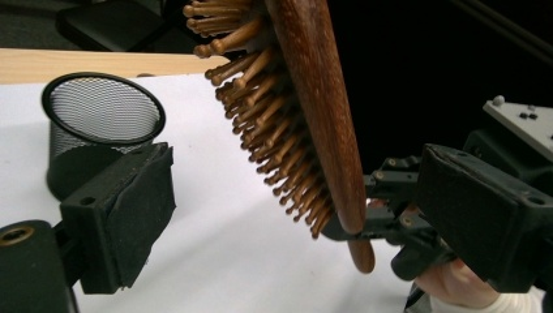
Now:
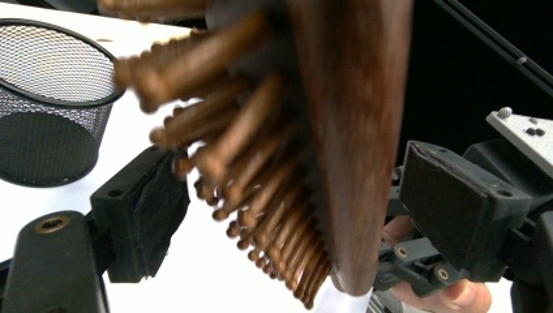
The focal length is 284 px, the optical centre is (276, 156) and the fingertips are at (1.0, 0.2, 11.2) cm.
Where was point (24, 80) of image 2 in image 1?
[82, 122]
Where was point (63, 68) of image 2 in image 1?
[113, 111]
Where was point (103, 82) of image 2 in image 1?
[146, 122]
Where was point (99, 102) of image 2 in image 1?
[142, 140]
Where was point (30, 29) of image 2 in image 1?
[90, 80]
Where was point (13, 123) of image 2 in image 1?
[68, 159]
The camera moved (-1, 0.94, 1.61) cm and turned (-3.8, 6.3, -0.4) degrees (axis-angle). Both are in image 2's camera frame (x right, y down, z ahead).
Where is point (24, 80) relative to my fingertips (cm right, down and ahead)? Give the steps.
In image 1: (82, 122)
Lens distortion: small
Without the rotation = (82, 122) rotated by (3.8, -6.3, 0.4) degrees = (30, 97)
Disparity in y = 97 - 80 = 17 px
Pixels from centre = 97 - 156 = -59 px
Depth = (focal length * move down - pixels from centre * move ahead) / disparity = (284 * 0.94 - (-59) * 1.61) / 17 = (266.96 - (-94.99)) / 17 = 361.95 / 17 = 21.3 cm
Right of the camera ~ -19.1 cm
Down from the camera ~ -5.8 cm
From the fingertips = (right, down, depth) - fingertips = (-19.1, -5.8, 21.3) - (1.0, 0.2, 11.2) = (-20.1, -6.0, 10.1) cm
Is that point where the fingertips would close? no
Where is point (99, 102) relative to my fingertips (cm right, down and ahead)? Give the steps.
In image 1: (142, 140)
Lens distortion: small
Without the rotation = (142, 140) rotated by (3.8, -6.3, 0.4) degrees = (101, 118)
Disparity in y = 118 - 102 = 16 px
Pixels from centre = 118 - 156 = -38 px
Depth = (focal length * move down - pixels from centre * move ahead) / disparity = (284 * 0.94 - (-38) * 1.61) / 16 = (266.96 - (-61.18)) / 16 = 328.14 / 16 = 20.5 cm
Right of the camera ~ -12.9 cm
Down from the camera ~ -4.0 cm
From the fingertips = (right, down, depth) - fingertips = (-12.9, -4.0, 20.5) - (1.0, 0.2, 11.2) = (-13.9, -4.2, 9.3) cm
Is that point where the fingertips would close? no
